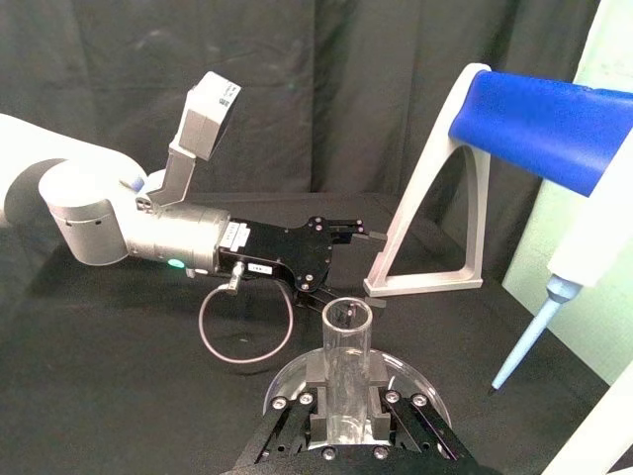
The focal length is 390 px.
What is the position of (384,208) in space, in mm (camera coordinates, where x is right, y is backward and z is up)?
(135, -772, 59)

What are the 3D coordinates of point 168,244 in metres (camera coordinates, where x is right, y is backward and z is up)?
(-0.124, -0.329, -0.006)

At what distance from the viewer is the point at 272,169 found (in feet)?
2.54

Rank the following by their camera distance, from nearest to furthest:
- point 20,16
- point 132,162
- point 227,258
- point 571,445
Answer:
point 571,445
point 227,258
point 132,162
point 20,16

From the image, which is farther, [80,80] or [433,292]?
[80,80]

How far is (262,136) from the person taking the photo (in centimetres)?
73.7

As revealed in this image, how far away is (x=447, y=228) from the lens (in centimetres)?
92.1

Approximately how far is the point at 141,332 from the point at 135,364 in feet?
0.15

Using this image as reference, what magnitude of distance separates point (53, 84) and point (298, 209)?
1.532 ft

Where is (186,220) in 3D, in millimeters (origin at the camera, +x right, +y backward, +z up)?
(-110, -331, 15)

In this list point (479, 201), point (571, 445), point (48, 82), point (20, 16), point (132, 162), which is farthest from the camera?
point (48, 82)

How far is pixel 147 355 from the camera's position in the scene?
1.245 ft

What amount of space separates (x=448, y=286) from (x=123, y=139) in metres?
0.62

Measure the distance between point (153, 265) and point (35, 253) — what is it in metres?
0.45

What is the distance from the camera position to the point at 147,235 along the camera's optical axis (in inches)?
12.85

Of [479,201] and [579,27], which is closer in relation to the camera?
[479,201]

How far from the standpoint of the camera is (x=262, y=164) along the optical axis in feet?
2.51

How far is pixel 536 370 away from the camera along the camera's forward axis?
409mm

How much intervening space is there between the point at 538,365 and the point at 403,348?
14.5cm

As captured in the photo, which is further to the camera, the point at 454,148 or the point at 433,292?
the point at 433,292

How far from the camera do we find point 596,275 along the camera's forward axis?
0.23m

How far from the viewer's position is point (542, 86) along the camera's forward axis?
316 millimetres

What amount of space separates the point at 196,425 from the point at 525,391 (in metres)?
0.31
